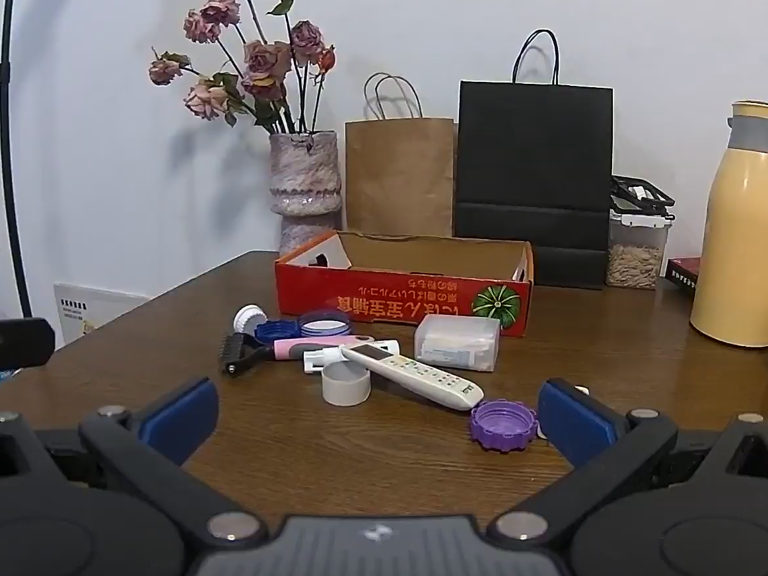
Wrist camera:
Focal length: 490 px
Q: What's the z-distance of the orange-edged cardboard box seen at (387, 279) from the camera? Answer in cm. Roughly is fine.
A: The camera is separated from the orange-edged cardboard box seen at (387, 279) by 61 centimetres.
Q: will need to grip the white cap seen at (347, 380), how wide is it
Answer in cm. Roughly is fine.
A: The physical width of the white cap seen at (347, 380) comes out to 4 centimetres.
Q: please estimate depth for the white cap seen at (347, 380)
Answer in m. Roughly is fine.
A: The depth of the white cap seen at (347, 380) is 0.43 metres.
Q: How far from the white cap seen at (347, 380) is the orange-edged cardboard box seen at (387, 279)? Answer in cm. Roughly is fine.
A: The 3D distance between the orange-edged cardboard box seen at (387, 279) and the white cap seen at (347, 380) comes to 20 centimetres.
